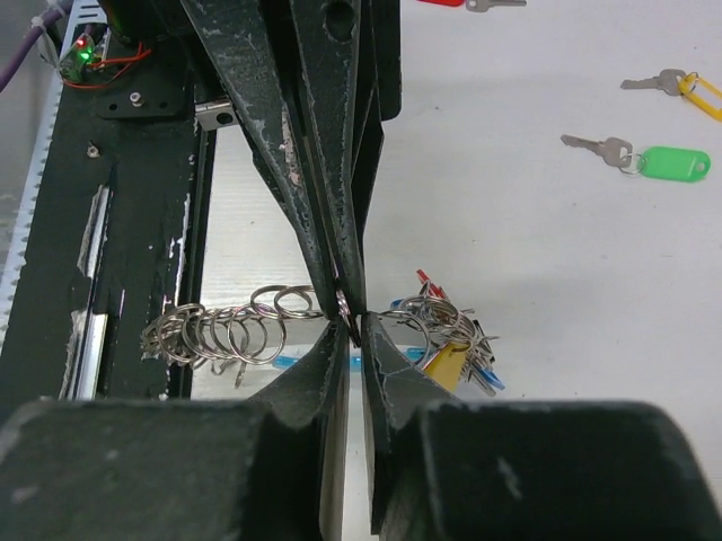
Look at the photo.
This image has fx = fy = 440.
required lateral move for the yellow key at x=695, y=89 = right
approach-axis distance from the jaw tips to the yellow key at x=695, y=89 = 0.247 metres
